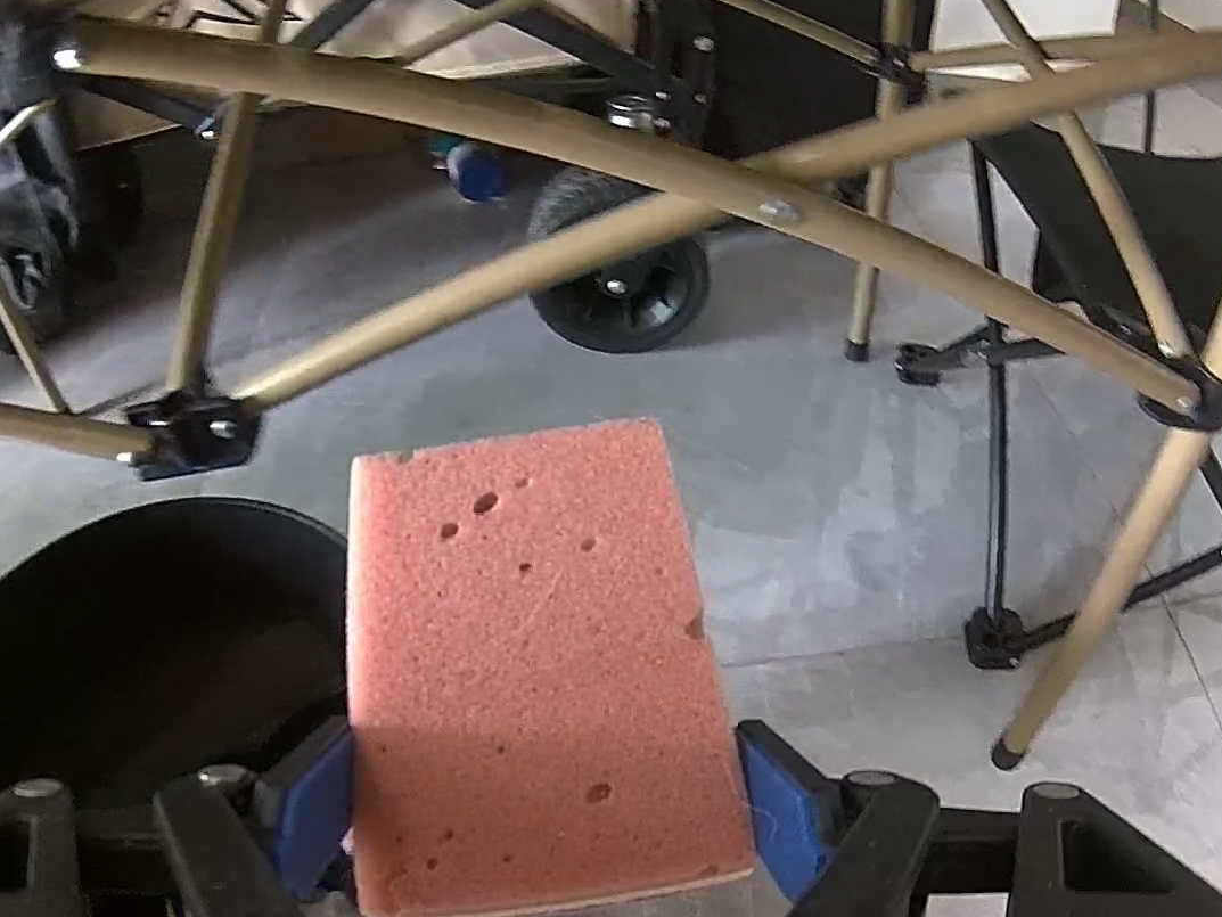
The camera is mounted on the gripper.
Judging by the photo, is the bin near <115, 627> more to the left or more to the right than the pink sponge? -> left
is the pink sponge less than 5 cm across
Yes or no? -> no
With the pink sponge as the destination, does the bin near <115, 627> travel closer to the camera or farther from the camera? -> closer
